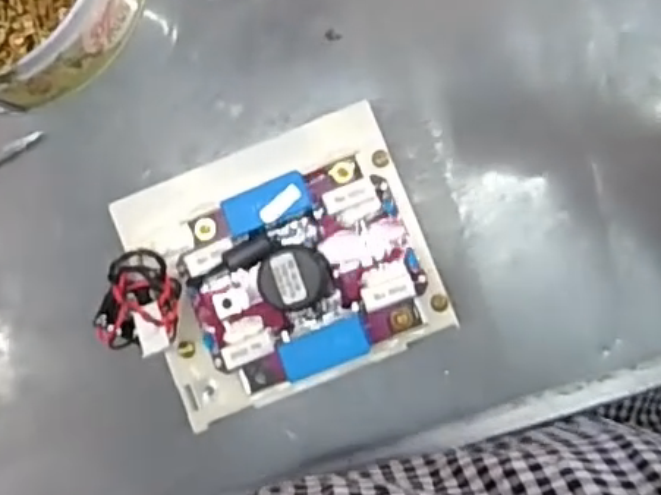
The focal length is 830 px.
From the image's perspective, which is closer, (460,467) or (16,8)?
(460,467)

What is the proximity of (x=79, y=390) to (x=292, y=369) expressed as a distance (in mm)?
133

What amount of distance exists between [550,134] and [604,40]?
0.051m

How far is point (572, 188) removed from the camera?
0.400m

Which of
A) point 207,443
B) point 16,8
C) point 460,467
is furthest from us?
point 207,443

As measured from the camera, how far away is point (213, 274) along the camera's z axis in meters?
0.362

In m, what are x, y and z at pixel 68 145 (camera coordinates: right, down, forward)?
(-0.131, -0.051, 0.417)

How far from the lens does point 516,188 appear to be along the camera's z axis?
397 millimetres

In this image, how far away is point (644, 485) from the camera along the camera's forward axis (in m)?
0.290

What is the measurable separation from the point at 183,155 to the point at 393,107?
0.350 feet

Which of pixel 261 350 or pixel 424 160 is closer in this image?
pixel 261 350

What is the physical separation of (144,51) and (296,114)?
0.083 m

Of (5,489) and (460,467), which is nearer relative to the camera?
(460,467)

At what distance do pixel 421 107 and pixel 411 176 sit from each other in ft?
0.113

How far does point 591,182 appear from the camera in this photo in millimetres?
398

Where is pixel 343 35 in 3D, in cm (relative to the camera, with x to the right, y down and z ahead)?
(0.7, -10.5, 40.6)

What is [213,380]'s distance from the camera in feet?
1.260

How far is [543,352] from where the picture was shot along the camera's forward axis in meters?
0.396

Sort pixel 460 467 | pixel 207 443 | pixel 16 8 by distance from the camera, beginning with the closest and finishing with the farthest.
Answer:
pixel 460 467, pixel 16 8, pixel 207 443

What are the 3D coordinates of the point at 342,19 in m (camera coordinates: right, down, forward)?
(0.006, -0.113, 0.405)

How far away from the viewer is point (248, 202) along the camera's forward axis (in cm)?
34.8

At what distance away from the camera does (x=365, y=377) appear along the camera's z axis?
0.403 m

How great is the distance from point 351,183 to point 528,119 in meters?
0.102
